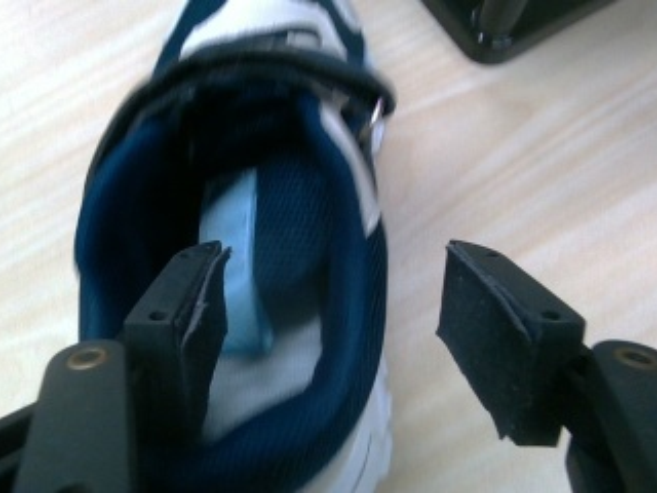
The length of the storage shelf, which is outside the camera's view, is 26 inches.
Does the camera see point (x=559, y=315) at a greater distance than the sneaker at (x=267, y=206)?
Nope
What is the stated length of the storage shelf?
26 inches
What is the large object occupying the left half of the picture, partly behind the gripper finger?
A blue and white shoe
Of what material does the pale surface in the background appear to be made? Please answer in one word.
Wood
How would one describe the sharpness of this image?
The image is rather soft and blurry overall.
